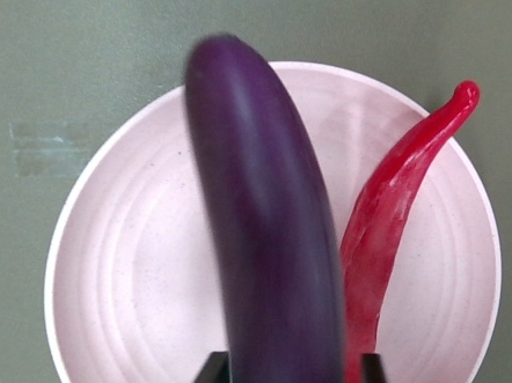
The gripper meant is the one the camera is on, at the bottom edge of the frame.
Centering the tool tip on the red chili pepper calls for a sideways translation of 32 millimeters to the right.
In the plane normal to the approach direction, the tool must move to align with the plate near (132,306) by 75 millimeters to the left and 15 millimeters up.
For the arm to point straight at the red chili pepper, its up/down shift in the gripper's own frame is 46 millimeters up.
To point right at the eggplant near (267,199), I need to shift 6 millimeters to the left and 67 millimeters up.
